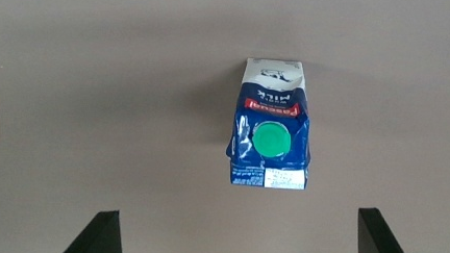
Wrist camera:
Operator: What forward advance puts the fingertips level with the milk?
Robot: roughly 20.0 centimeters
